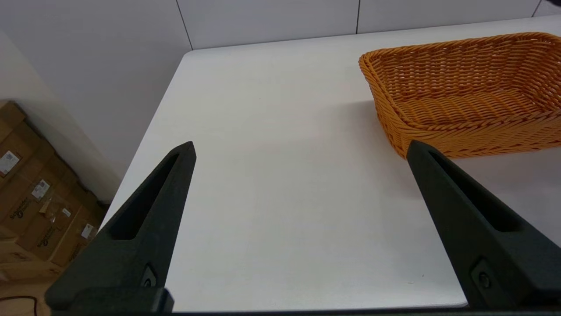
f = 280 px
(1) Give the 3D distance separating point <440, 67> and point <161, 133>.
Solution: 46.2 centimetres
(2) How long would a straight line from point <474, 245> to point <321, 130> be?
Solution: 36.7 centimetres
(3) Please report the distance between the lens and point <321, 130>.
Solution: 44.0 centimetres
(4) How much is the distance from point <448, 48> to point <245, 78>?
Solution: 35.8 centimetres
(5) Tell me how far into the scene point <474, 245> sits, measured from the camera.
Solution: 8.1 centimetres
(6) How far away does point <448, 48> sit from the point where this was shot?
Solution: 43.5 centimetres
